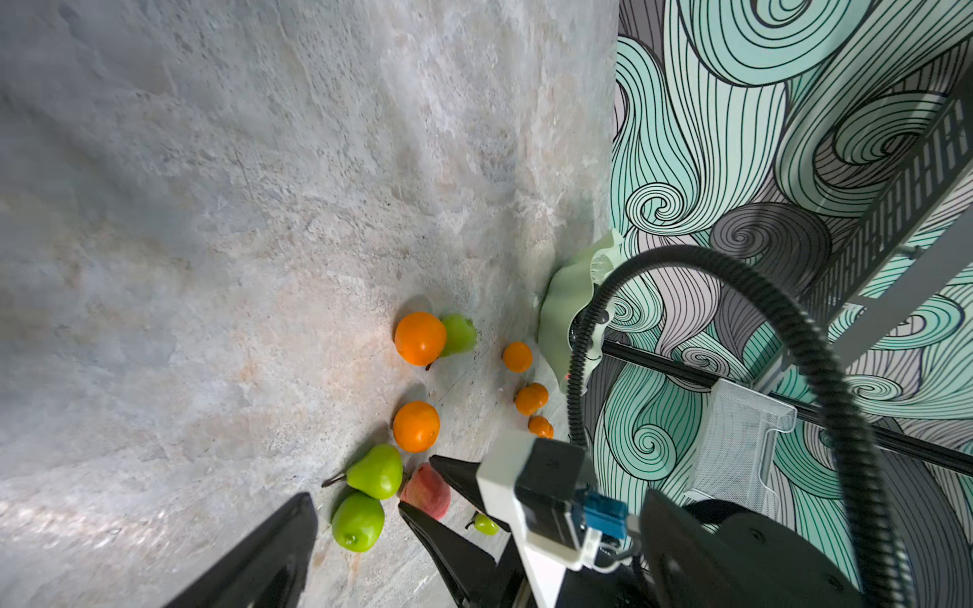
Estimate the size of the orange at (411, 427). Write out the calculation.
Actual size: about 3.2 cm
Edges: (393, 427), (439, 427)
Size in the image = 439 - 393 = 46 px
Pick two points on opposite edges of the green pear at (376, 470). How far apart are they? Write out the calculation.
Actual size: about 2.9 cm
Edges: (364, 456), (395, 492)
Size in the image = sqrt((395 - 364)^2 + (492 - 456)^2) = 48 px
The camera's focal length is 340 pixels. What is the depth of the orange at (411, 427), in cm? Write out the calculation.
Distance from the camera = focal length * actual size / size in the image = 340 * 3.2 / 46 = 23.7 cm
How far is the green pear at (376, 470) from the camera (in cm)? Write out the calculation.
Distance from the camera = focal length * actual size / size in the image = 340 * 2.9 / 48 = 20.5 cm
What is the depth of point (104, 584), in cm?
12.5
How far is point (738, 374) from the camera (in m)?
0.874
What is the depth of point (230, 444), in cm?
15.1
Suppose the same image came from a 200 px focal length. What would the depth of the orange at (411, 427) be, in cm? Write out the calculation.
Distance from the camera = focal length * actual size / size in the image = 200 * 3.2 / 46 = 13.9 cm
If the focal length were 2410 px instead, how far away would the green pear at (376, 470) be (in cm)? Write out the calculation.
Distance from the camera = focal length * actual size / size in the image = 2410 * 2.9 / 48 = 145.6 cm
